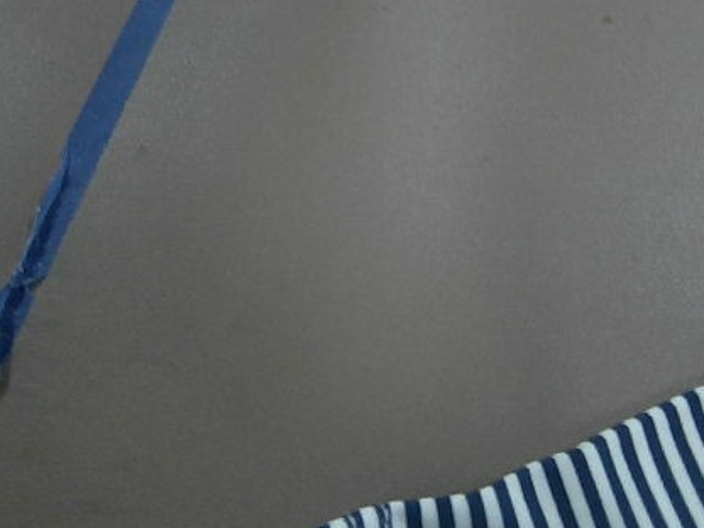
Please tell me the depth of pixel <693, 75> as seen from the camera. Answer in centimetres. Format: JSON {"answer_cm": 21.1}
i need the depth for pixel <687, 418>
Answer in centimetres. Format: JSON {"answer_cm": 17.5}
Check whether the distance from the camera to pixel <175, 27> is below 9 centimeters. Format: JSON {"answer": false}
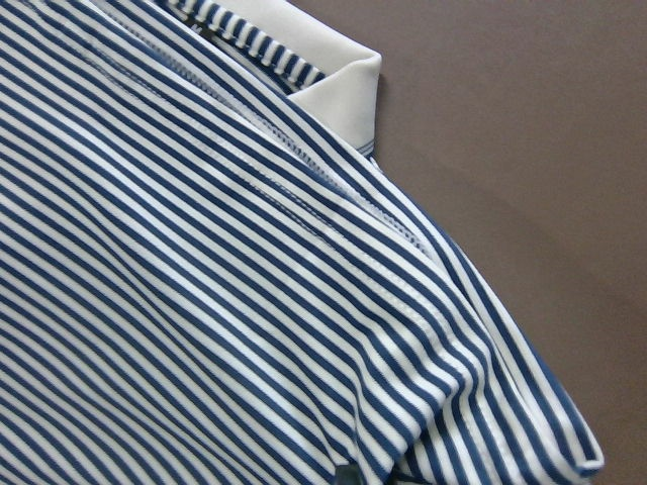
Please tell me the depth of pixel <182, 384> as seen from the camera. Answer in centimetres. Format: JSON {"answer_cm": 18.8}
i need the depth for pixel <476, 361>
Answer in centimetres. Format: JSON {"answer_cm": 17.0}
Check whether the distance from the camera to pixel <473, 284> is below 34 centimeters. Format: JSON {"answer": true}
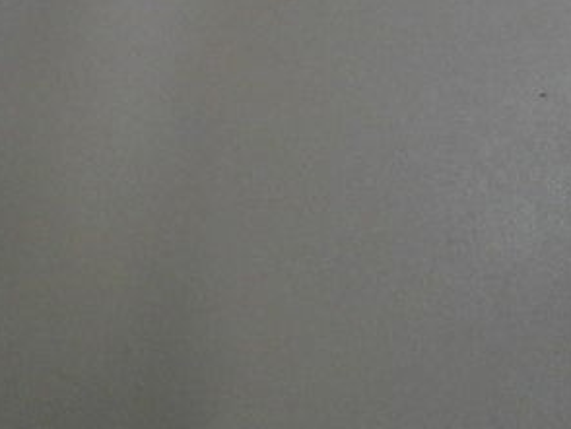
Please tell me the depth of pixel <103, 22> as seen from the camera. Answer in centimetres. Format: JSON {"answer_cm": 28.7}
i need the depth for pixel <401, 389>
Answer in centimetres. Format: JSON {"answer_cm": 25.3}
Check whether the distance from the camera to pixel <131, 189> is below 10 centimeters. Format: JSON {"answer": false}
